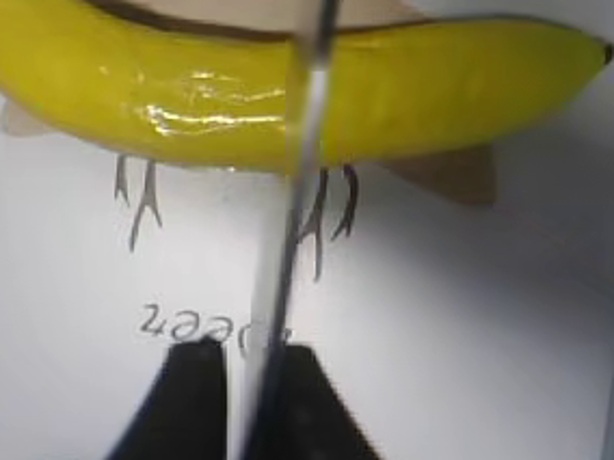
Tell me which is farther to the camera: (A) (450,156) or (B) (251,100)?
(A) (450,156)

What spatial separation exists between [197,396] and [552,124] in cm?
21.8

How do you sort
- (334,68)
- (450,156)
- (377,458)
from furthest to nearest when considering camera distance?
(450,156) > (334,68) > (377,458)

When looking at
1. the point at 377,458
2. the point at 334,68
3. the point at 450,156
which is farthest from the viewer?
the point at 450,156

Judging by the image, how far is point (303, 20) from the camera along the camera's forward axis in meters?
0.298

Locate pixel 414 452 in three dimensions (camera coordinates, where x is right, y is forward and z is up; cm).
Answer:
(2.9, 30.7, -6.1)

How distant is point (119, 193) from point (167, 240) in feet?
0.065

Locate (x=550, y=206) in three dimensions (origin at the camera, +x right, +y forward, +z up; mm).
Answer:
(67, 302, 7)

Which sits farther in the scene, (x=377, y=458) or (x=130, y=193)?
(x=130, y=193)

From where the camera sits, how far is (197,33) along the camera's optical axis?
11.92 inches

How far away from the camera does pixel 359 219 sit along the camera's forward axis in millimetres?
304

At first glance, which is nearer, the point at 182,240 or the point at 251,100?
the point at 251,100

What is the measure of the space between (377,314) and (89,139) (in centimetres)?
9.6

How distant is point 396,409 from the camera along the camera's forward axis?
1.006ft

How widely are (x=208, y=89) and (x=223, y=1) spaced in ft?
0.177

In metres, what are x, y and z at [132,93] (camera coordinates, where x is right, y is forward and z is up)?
(-0.043, 0.258, 0.033)

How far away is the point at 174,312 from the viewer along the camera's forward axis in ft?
1.009

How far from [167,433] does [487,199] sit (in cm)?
21.7

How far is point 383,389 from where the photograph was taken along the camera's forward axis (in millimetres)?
306

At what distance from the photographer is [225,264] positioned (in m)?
0.306

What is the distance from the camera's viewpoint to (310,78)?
10.02 inches

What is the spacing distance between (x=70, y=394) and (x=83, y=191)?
5.9cm

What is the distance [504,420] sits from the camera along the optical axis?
306 mm
